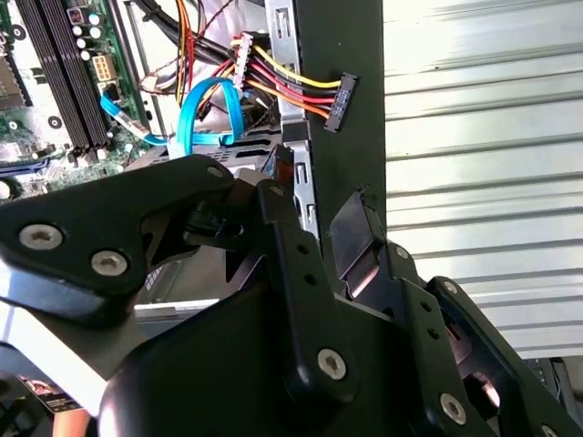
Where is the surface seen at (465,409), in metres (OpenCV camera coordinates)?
(0.035, 0.038, 0.071)

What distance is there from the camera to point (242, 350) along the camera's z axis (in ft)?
0.22

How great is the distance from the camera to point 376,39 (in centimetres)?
16.1

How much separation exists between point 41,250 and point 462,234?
0.42 m

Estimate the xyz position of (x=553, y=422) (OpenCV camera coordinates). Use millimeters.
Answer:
(60, 47, 81)

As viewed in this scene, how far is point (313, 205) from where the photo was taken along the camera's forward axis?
0.667 ft

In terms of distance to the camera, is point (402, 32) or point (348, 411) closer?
point (348, 411)

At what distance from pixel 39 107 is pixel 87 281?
0.37 m

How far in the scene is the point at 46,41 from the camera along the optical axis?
0.31 meters

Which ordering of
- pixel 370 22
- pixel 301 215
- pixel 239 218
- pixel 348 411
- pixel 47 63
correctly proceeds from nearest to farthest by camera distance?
pixel 348 411, pixel 239 218, pixel 370 22, pixel 301 215, pixel 47 63

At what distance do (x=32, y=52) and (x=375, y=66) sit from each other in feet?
1.05

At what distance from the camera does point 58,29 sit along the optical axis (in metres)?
0.30

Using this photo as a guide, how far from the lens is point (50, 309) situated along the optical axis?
61mm

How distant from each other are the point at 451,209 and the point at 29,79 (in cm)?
44.0

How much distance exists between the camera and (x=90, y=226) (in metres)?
0.07

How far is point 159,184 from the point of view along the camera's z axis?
92mm

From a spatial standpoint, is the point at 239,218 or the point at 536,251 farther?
the point at 536,251

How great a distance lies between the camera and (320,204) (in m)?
0.20

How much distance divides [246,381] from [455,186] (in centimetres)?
37.5

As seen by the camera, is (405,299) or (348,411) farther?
(405,299)

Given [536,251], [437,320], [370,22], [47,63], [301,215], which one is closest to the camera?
[437,320]

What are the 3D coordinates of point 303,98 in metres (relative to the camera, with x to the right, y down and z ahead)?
(0.006, -0.054, 0.165)

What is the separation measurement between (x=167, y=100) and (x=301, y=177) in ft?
0.69
